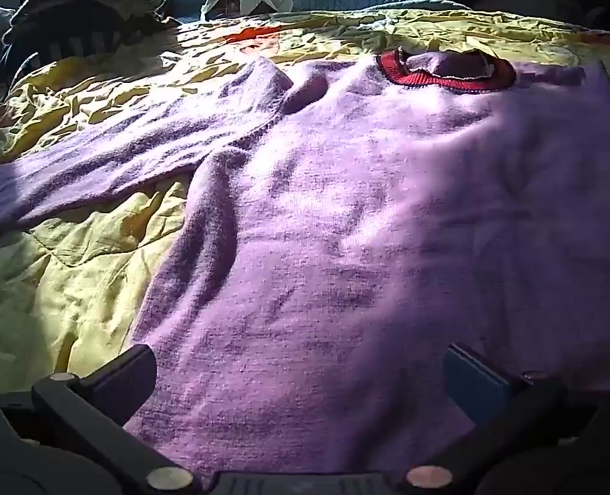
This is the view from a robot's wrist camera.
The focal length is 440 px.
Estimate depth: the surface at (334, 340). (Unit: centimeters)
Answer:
21 centimeters
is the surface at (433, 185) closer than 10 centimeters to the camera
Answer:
Nope
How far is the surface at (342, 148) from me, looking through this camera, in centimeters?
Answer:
33 centimeters
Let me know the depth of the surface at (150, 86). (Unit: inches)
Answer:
19 inches
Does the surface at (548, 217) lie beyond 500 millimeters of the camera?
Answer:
Nope
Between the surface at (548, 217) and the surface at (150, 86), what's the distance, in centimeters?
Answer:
44 centimeters
